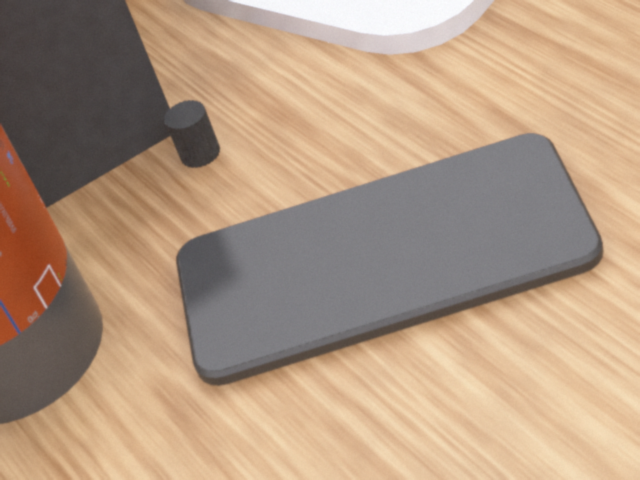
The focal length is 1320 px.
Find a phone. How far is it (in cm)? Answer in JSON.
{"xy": [383, 258], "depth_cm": 51.1}
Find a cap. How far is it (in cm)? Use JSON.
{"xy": [192, 133], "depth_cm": 57.3}
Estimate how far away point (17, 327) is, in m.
0.48
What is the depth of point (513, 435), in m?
0.45
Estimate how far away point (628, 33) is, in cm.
58.2
